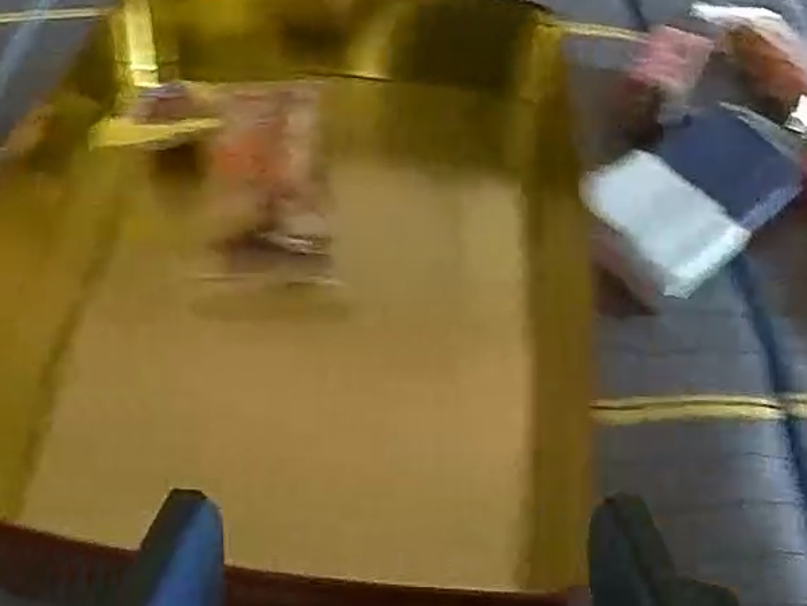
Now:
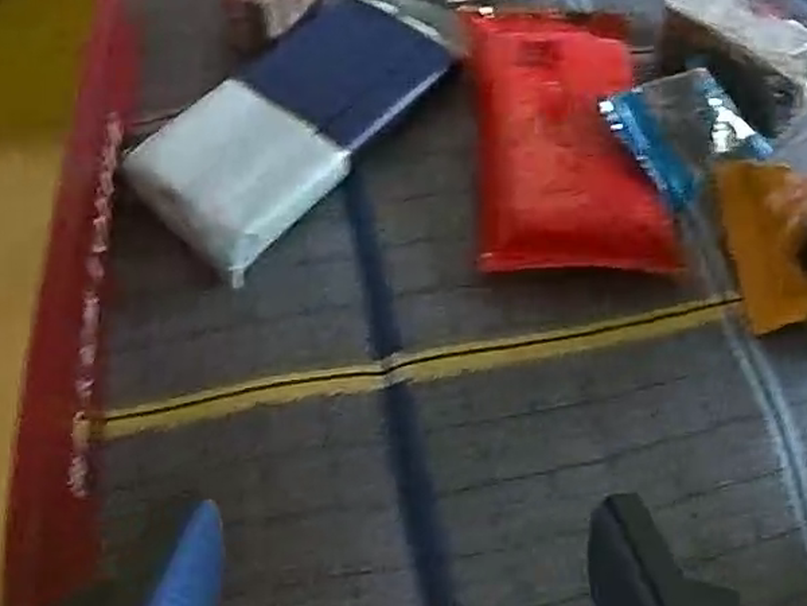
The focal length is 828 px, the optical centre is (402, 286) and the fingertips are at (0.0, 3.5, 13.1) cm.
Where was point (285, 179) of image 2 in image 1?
[701, 240]
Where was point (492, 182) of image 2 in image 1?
out of view
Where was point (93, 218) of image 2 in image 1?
[569, 233]
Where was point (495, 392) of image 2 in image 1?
out of view
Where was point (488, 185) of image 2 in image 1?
out of view
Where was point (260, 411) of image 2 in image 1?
[689, 420]
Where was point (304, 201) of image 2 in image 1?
[719, 260]
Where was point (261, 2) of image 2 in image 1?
[666, 92]
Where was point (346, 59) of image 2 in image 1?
[729, 155]
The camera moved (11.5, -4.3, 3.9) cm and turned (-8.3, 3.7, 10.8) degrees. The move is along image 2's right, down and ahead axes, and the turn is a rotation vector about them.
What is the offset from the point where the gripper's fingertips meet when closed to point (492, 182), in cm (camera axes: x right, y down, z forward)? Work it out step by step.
Same point in image 1: out of view, so can't triangulate
Estimated depth: about 24.2 cm
Right of the camera = (x - centre x) * depth / focal length = (492 - 402) * 24.2 / 828 = 2.6 cm
Down from the camera = (y - centre y) * depth / focal length = (182 - 286) * 24.2 / 828 = -3.0 cm
Offset = (right, down, depth) - fingertips = (2.6, -3.0, 24.2) - (0.0, 3.5, 13.1) = (2.6, -6.5, 11.1) cm
Is that point where the fingertips would close? no
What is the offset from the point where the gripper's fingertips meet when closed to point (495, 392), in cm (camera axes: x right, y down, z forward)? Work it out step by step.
Same point in image 1: out of view, so can't triangulate
Estimated depth: about 21.7 cm
Right of the camera = (x - centre x) * depth / focal length = (495 - 402) * 21.7 / 828 = 2.4 cm
Down from the camera = (y - centre y) * depth / focal length = (392 - 286) * 21.7 / 828 = 2.8 cm
Offset = (right, down, depth) - fingertips = (2.4, 2.8, 21.7) - (0.0, 3.5, 13.1) = (2.4, -0.7, 8.6) cm
Is that point where the fingertips would close? no
